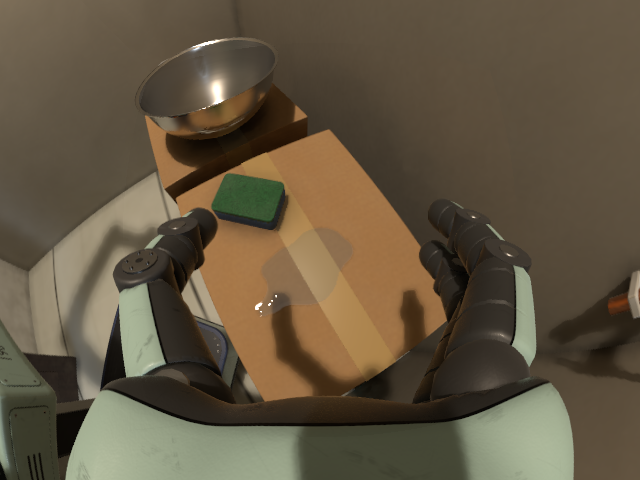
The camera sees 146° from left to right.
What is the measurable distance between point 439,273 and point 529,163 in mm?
249

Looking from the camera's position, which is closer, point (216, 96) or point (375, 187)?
point (375, 187)

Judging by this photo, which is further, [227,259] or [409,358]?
[409,358]

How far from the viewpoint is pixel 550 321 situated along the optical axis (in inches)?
10.95

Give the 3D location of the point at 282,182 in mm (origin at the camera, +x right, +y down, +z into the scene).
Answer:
(-59, -90, 383)

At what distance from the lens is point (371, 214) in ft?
1.214

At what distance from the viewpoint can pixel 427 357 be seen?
2.468 feet

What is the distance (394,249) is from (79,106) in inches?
52.37

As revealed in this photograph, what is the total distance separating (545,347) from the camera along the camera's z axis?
0.977 feet

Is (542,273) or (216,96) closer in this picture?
(542,273)

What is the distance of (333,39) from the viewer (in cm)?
42.4

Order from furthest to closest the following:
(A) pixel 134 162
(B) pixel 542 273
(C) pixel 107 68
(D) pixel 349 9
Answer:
(A) pixel 134 162 > (C) pixel 107 68 > (D) pixel 349 9 > (B) pixel 542 273

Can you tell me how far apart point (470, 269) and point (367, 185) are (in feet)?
1.015

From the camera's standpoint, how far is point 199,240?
12.7cm

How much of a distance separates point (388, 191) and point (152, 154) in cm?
127.8

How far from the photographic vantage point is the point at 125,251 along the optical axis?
104.8 cm

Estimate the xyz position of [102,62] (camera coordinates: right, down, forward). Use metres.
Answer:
(-0.880, -0.718, 0.553)

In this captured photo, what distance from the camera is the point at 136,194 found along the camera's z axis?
46.26 inches

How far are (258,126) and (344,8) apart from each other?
0.299m

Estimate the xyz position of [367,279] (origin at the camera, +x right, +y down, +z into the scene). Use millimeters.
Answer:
(64, 53, 333)

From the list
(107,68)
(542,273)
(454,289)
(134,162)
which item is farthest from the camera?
(134,162)

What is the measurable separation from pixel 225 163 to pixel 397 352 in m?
0.417

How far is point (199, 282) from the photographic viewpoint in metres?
1.023
